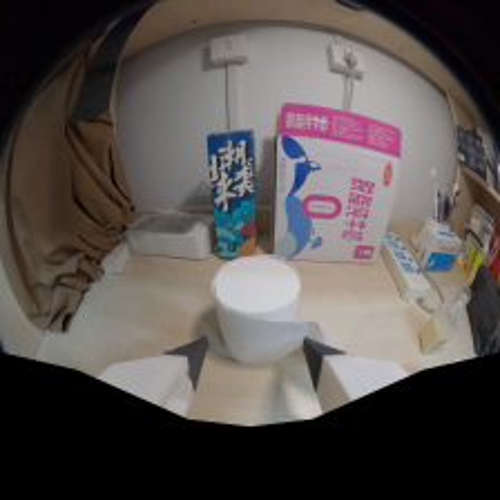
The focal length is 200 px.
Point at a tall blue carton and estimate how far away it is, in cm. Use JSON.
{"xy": [233, 193], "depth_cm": 30.3}
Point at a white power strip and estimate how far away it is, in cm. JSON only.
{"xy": [405, 268], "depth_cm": 28.9}
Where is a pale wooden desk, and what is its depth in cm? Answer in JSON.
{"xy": [135, 318], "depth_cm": 25.9}
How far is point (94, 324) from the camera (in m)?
0.233
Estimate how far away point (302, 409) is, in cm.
15.1
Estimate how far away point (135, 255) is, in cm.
40.7
